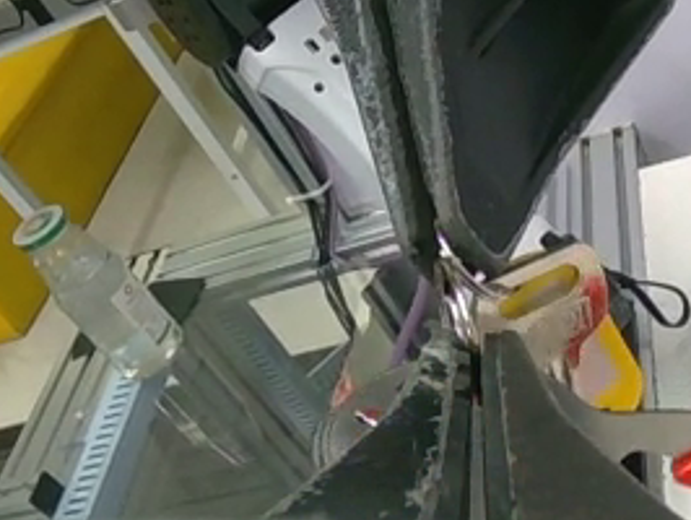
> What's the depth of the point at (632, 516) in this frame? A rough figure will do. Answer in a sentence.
The scene depth at the point at (632, 516) is 8 cm.
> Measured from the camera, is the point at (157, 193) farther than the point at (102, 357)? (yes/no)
Yes.
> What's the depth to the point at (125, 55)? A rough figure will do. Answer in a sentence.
The scene depth at the point at (125, 55) is 312 cm.
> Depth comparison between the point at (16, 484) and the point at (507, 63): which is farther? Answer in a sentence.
Of the point at (16, 484) and the point at (507, 63), the one farther from the camera is the point at (16, 484).
